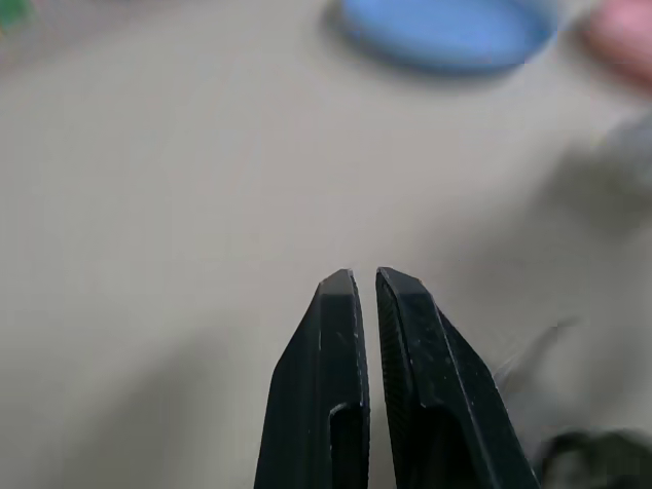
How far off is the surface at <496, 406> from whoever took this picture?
6.1 centimeters
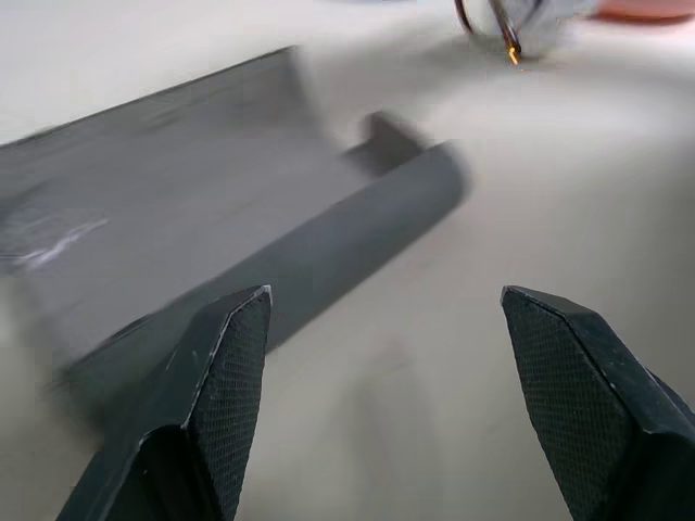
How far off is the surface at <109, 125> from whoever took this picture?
17.2 centimeters
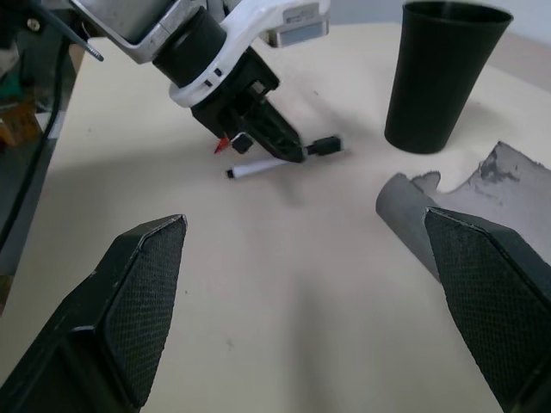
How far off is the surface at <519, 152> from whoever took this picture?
24.7 centimeters
